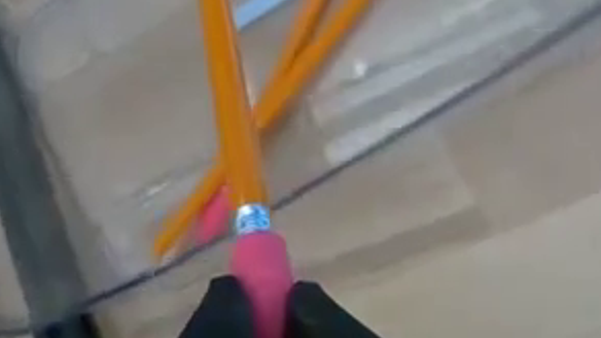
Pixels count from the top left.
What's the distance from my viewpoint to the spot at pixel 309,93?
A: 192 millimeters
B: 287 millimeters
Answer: B
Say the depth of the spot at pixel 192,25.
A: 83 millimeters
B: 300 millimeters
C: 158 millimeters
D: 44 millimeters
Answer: B
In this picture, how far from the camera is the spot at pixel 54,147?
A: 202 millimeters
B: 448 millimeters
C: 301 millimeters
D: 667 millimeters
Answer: C
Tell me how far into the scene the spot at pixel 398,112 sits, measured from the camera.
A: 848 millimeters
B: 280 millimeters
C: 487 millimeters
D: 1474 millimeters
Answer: B
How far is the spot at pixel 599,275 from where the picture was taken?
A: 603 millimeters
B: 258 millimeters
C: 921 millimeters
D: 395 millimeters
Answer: B
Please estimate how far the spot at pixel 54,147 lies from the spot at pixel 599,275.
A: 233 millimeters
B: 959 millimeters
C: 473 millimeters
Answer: A
